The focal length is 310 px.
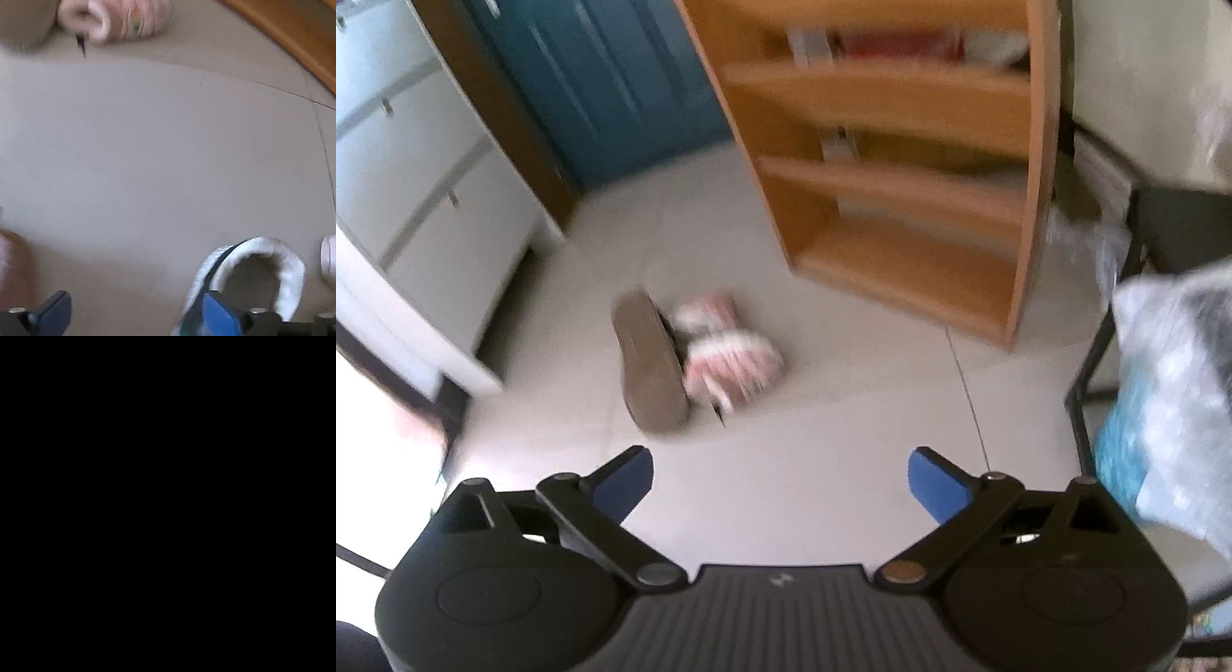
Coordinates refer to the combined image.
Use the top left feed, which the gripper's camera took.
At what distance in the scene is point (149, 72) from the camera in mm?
389

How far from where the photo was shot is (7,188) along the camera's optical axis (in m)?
0.274

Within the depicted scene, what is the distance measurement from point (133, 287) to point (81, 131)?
17.3 centimetres

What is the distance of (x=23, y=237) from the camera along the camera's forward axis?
0.841 ft

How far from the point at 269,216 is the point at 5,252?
0.271 metres

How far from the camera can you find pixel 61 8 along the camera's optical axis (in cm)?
35.6

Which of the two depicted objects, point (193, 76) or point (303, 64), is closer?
point (193, 76)

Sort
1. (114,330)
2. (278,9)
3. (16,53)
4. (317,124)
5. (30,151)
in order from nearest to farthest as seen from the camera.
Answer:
(114,330) → (30,151) → (16,53) → (317,124) → (278,9)

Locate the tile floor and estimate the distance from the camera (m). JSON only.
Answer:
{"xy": [120, 138], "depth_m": 0.330}

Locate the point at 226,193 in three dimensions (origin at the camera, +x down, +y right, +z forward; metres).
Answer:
(0.026, 0.063, 0.330)

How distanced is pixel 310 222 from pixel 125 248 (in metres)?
0.225

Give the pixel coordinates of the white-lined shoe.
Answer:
(249, 284)

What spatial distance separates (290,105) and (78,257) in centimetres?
36.0

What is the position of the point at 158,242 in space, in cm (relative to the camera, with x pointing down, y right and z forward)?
(7.0, -0.9, 28.6)

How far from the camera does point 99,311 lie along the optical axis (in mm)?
242

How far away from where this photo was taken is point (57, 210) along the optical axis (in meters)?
0.276

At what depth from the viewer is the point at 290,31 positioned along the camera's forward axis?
0.500 m

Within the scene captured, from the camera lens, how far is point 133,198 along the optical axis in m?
0.302
